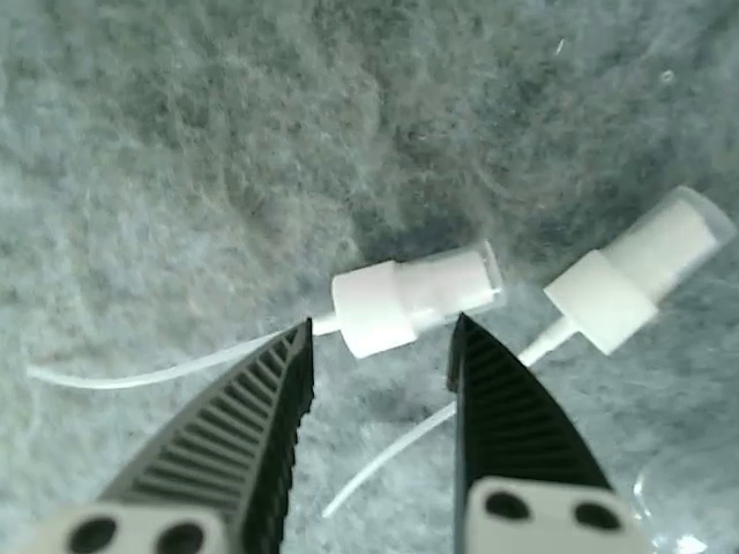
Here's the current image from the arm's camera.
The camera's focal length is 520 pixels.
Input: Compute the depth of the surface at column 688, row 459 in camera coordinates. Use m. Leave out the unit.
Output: 0.173
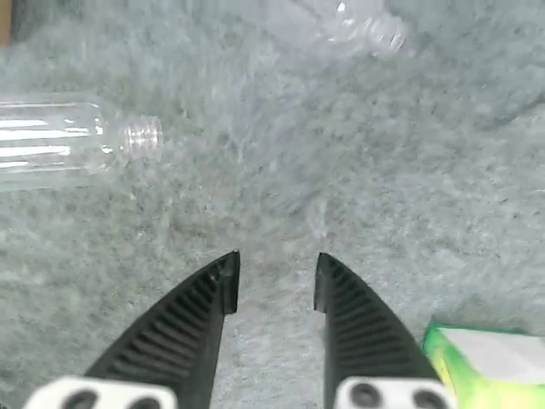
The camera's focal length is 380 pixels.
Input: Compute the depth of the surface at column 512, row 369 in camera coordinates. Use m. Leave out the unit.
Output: 0.229
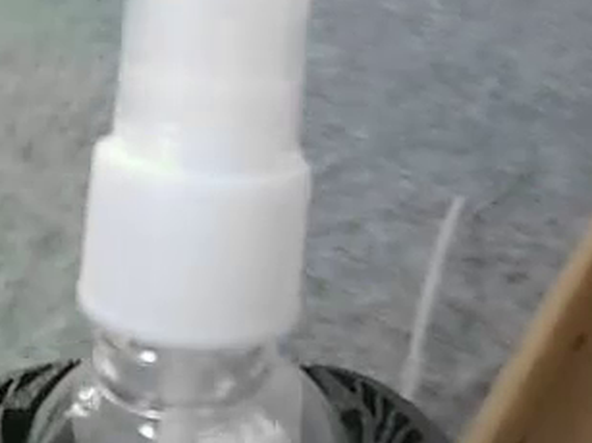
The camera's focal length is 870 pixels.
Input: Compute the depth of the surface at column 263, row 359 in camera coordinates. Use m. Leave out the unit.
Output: 0.095
